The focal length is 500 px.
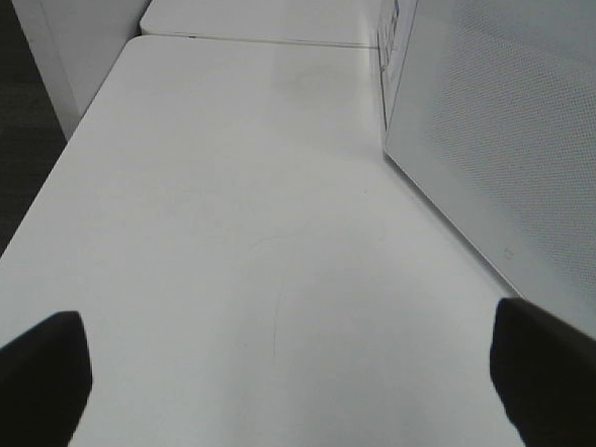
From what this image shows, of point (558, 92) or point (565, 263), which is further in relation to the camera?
point (565, 263)

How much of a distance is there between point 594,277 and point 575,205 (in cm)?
5.0

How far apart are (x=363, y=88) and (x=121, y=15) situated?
1.101 feet

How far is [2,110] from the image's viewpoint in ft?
5.437

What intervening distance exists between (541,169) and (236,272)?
25.1cm

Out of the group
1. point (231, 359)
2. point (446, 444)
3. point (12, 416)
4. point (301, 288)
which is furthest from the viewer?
point (301, 288)

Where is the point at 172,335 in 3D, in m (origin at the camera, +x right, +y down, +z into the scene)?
(-0.098, 0.087, 0.393)

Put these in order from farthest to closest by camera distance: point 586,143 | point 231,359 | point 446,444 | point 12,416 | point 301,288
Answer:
1. point 301,288
2. point 231,359
3. point 446,444
4. point 586,143
5. point 12,416

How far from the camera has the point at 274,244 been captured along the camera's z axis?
458 millimetres

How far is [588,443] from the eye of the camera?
90mm

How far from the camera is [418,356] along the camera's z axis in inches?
15.41

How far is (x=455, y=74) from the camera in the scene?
400 mm

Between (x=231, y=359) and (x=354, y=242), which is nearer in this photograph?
(x=231, y=359)

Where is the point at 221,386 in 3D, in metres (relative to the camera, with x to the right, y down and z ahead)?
(-0.056, 0.118, 0.367)

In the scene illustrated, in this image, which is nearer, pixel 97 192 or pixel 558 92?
pixel 558 92

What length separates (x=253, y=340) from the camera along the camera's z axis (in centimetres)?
39.3

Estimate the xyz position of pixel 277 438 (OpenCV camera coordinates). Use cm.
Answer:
(-1.4, 14.5, 34.5)

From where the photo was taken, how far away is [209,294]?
0.419 meters

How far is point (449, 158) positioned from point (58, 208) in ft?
1.206

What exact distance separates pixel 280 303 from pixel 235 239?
0.265 ft

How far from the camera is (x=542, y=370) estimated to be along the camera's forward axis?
10.3 centimetres

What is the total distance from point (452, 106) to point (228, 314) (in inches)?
9.92

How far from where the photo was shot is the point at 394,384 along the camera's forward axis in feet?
1.229
